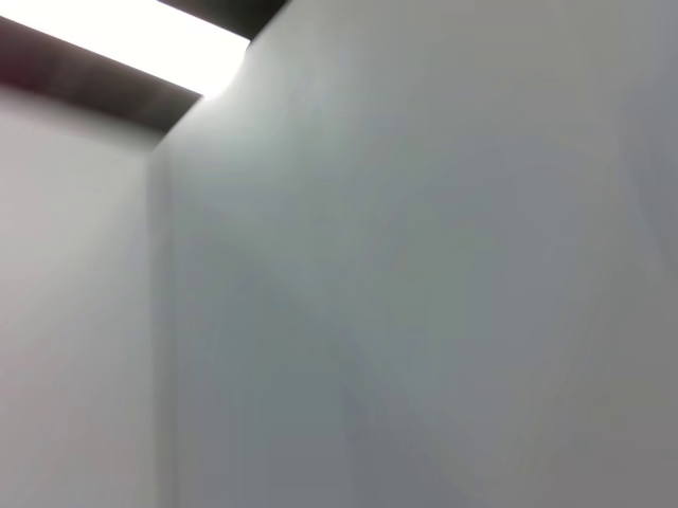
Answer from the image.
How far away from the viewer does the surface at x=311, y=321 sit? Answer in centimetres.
64.6 cm

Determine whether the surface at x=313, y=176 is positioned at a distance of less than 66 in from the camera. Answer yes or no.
yes

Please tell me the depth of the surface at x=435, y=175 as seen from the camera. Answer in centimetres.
53.8 cm

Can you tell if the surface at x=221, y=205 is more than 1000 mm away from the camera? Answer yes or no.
no

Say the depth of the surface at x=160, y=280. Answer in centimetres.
92.5 cm

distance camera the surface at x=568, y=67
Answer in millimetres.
452 mm

